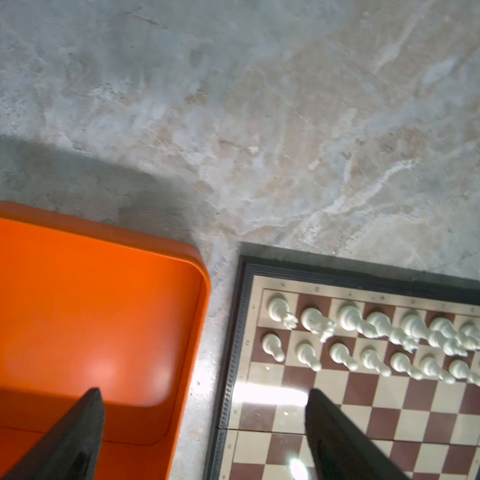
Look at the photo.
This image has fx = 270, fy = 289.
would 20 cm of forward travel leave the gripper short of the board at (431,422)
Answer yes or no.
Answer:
no
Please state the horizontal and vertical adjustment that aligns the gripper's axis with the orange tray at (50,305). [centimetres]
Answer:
12.6 cm left / 5.5 cm down
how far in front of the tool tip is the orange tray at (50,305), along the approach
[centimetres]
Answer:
12.1 cm
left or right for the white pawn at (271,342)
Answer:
right
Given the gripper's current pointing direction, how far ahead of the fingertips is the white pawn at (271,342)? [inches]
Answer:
4.2 in
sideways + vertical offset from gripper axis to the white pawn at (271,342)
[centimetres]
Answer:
5.8 cm right / 8.0 cm down
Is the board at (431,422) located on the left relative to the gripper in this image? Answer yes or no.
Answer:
no
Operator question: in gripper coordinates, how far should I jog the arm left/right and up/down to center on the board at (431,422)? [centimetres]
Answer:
22.5 cm right / 17.4 cm down
